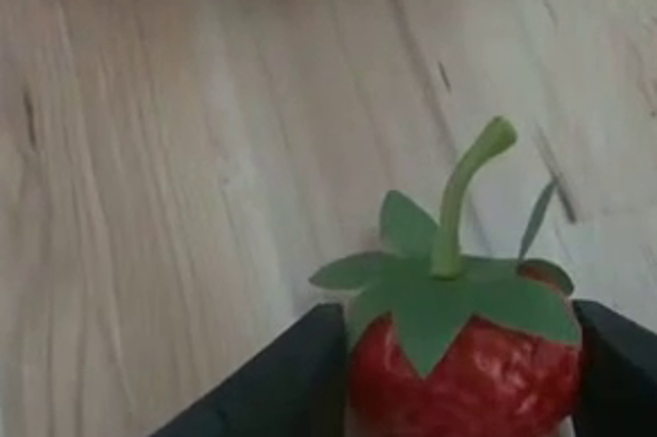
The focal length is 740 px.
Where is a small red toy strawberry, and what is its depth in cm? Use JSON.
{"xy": [461, 320], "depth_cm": 9.1}
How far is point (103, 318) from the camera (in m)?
0.11
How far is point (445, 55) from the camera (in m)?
0.14
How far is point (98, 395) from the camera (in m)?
0.11
